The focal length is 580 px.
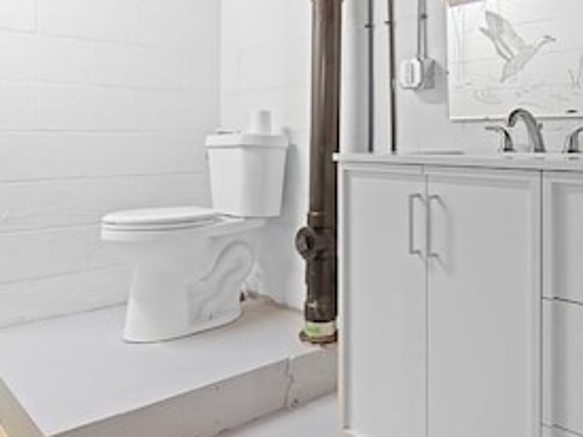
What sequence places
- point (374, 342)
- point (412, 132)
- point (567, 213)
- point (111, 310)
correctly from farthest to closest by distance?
1. point (111, 310)
2. point (412, 132)
3. point (374, 342)
4. point (567, 213)

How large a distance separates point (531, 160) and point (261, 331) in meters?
1.73

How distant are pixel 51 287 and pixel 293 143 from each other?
1.29m

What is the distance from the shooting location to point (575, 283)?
111cm

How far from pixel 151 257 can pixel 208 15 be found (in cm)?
150

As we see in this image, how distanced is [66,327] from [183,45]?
150 centimetres

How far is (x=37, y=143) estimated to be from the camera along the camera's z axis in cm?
296

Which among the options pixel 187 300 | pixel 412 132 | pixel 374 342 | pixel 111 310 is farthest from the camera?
pixel 111 310

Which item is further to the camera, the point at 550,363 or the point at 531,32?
the point at 531,32

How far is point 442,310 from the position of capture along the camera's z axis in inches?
55.1

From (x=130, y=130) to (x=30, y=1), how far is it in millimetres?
726

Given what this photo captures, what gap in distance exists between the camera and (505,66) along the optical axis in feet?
5.67

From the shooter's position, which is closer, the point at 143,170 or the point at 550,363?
the point at 550,363

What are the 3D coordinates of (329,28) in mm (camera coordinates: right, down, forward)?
(166, -787, 2333)

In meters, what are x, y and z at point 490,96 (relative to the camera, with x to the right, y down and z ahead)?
(0.66, -0.40, 1.79)

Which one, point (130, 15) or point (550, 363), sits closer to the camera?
point (550, 363)

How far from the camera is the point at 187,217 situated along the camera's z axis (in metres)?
2.56

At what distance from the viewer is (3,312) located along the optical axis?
2930 mm

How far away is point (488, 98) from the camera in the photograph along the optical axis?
180 centimetres

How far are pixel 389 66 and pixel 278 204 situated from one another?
3.13 ft

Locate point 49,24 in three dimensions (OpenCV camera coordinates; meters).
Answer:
(-1.09, -0.93, 2.92)

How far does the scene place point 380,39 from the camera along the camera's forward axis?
2270 mm

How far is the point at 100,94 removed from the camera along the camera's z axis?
3.08 metres
